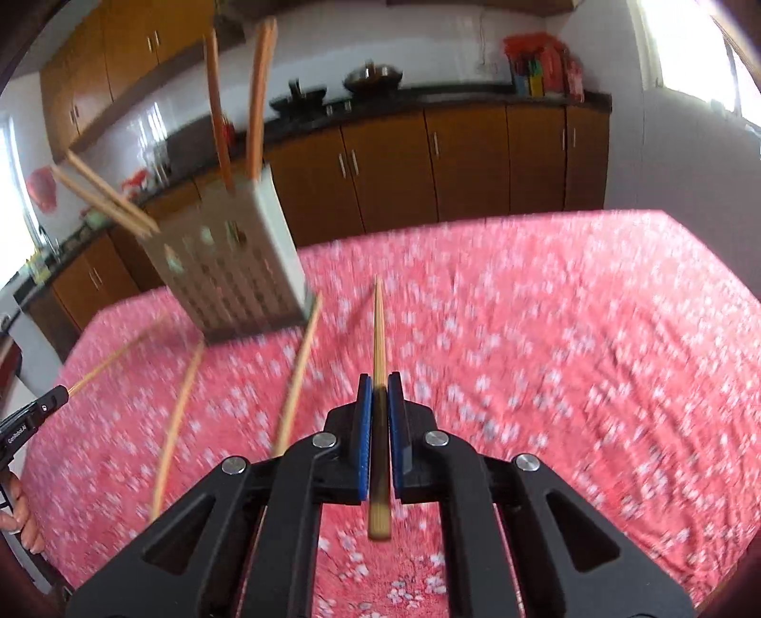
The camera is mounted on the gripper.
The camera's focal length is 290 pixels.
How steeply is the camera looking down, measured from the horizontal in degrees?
40

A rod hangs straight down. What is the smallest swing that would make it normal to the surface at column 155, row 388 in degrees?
0

